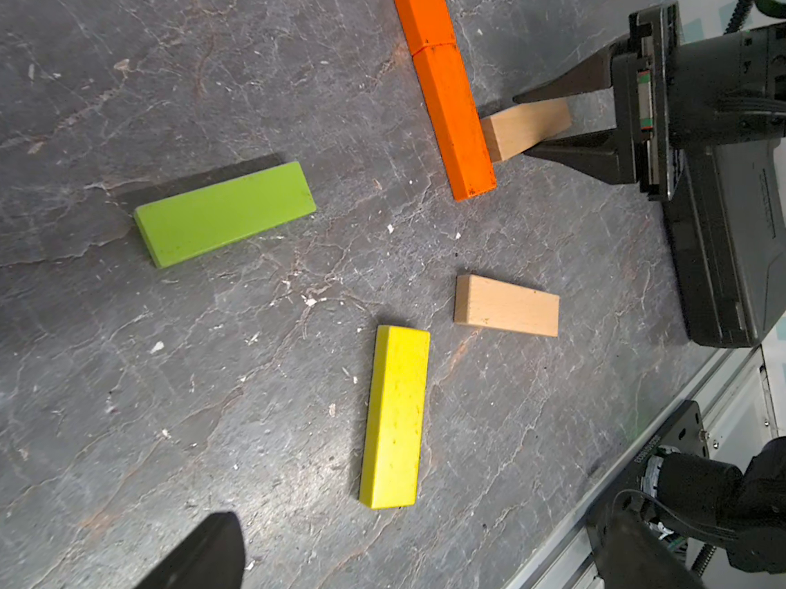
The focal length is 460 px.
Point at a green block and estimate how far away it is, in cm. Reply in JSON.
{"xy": [209, 217], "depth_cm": 20.0}
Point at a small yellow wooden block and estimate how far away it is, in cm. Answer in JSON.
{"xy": [494, 304], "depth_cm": 30.1}
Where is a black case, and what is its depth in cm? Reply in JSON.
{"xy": [734, 244], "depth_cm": 43.2}
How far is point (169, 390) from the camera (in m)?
0.20
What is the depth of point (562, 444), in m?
0.35
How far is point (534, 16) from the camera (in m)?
0.37
